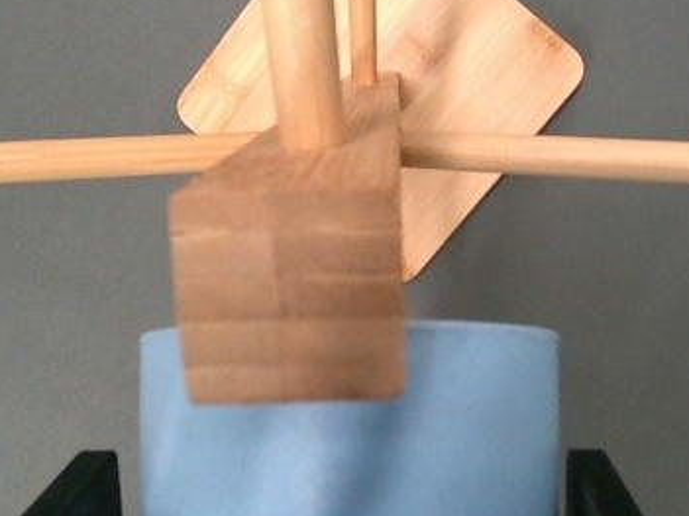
> Range to the spot at pixel [71, 91]?
around 16.4 in
> Range to the cup at [350, 491]?
around 4.3 in
> Range to the spot at pixel [348, 283]?
around 3.2 in
> Range to the spot at pixel [572, 495]?
around 5.6 in
> Range to the spot at pixel [260, 342]?
around 3.3 in
> Range to the spot at pixel [635, 73]?
around 15.5 in
> how far is it the spot at pixel [635, 73] to the spot at pixel [572, 495]
around 12.2 in
